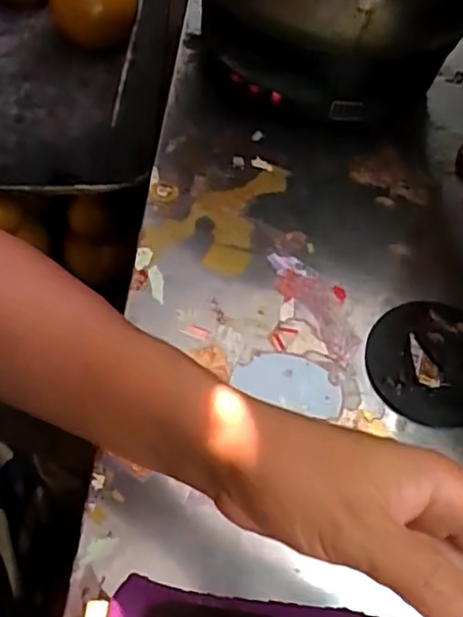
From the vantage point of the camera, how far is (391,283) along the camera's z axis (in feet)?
1.507

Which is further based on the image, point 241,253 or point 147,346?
point 241,253

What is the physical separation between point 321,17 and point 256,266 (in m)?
0.167

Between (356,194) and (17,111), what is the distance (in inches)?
15.91

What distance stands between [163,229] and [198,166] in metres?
0.072

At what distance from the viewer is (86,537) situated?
1.137 ft

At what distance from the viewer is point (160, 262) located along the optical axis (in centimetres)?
45.8

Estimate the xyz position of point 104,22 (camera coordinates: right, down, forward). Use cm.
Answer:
(-14.6, -32.4, 75.0)

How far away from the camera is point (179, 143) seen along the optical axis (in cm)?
52.3

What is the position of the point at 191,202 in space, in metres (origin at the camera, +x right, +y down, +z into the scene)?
(-0.031, -0.079, 0.489)

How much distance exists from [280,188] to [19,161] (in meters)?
0.301

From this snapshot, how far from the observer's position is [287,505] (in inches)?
8.77

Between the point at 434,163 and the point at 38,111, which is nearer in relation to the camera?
the point at 434,163

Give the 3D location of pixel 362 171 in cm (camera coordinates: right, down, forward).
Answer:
(10.4, -10.8, 52.0)

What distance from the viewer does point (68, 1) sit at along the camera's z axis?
0.755 meters

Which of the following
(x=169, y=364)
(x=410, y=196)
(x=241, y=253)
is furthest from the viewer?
(x=410, y=196)

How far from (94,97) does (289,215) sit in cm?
34.5

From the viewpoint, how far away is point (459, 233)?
499 mm

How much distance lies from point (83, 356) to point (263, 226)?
0.229m

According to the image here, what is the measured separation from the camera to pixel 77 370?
0.954ft

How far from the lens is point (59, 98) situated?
0.712 meters

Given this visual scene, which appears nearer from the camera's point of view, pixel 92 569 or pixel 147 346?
pixel 147 346

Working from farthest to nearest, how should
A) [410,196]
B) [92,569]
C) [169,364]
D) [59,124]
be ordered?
[59,124]
[410,196]
[92,569]
[169,364]
